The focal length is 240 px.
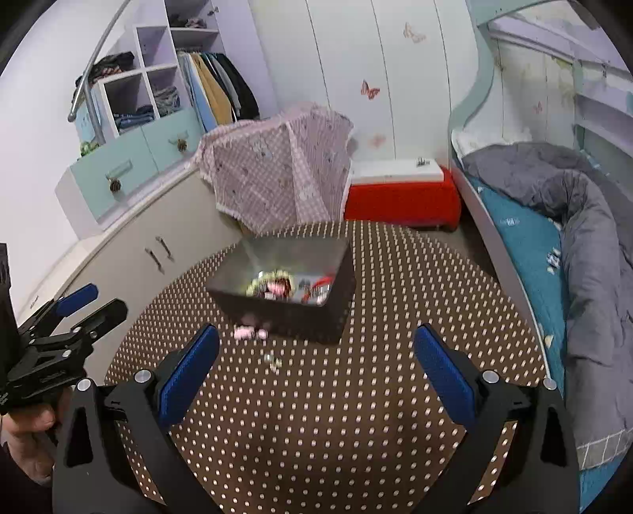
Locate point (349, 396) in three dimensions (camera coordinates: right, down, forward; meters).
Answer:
(0.030, 0.124, 0.192)

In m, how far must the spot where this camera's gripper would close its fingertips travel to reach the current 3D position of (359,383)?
0.113

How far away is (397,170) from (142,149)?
1.346 m

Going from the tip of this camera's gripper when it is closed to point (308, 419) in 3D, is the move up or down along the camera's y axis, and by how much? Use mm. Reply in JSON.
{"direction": "down", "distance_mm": 106}

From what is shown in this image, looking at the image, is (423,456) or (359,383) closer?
(423,456)

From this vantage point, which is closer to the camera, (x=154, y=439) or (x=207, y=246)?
(x=154, y=439)

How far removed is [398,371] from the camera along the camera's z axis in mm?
199

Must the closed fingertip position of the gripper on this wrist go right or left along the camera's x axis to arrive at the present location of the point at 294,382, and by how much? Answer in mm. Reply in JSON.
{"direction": "left", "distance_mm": 22}

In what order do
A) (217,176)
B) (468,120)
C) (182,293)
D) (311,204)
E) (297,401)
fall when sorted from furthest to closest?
(468,120), (217,176), (311,204), (182,293), (297,401)

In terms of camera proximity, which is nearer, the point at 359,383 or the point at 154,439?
the point at 154,439

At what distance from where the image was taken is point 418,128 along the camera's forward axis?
4.322 feet

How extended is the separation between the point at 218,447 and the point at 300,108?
5.136 feet

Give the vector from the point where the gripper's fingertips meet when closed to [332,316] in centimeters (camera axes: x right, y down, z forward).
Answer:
(1.4, 1.6, 8.6)

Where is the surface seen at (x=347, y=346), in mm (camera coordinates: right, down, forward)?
(32, 89, 234)

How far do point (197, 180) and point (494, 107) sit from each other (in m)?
1.789

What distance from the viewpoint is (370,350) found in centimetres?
22.4

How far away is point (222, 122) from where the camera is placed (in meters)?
1.089

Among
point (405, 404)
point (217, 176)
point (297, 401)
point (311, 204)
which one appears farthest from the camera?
point (217, 176)

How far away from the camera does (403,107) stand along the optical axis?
4.120ft

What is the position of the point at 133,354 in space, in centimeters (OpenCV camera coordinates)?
(-27.3, 14.5, 27.0)

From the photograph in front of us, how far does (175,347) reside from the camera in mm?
273

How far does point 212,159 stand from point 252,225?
386mm

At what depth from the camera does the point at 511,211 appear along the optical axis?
75.0 centimetres

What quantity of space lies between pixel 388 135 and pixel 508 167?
0.807 m

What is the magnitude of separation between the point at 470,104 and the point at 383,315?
5.195 feet

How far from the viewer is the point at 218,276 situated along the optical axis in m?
0.268

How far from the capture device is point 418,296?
25.8 cm
